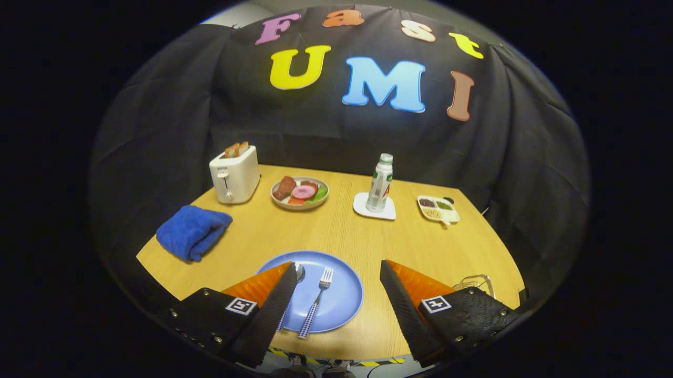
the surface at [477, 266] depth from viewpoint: 11.7 inches
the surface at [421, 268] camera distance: 12.5 inches
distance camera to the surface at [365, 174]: 27.7 inches
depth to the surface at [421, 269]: 12.4 inches
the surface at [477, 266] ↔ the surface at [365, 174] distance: 22.4 inches
